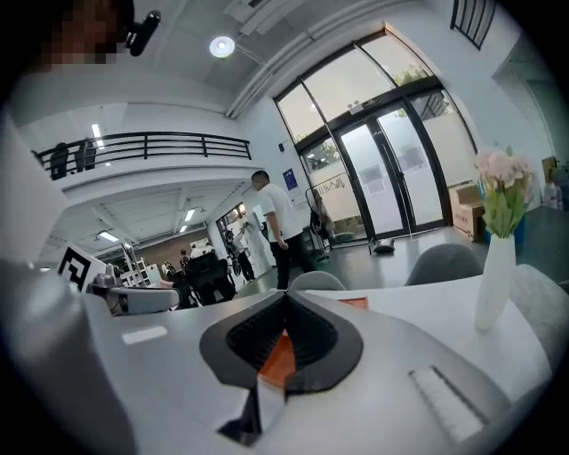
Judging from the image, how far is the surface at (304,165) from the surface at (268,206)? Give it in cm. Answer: 199.9 centimetres
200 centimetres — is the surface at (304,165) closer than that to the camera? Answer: No
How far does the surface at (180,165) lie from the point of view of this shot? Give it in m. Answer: 1.847 metres
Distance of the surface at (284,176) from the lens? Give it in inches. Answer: 117.4 inches
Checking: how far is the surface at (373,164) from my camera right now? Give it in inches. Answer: 81.0 inches
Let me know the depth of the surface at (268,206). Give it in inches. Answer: 55.2 inches
